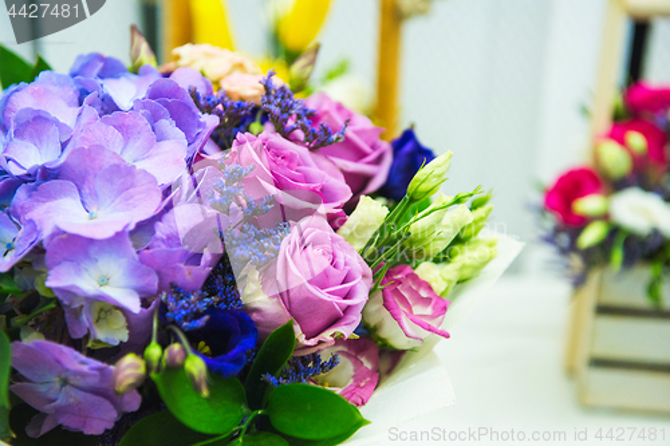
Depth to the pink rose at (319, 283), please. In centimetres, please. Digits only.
26.6
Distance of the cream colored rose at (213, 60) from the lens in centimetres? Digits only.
36.3
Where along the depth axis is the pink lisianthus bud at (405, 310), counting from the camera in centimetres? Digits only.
29.6
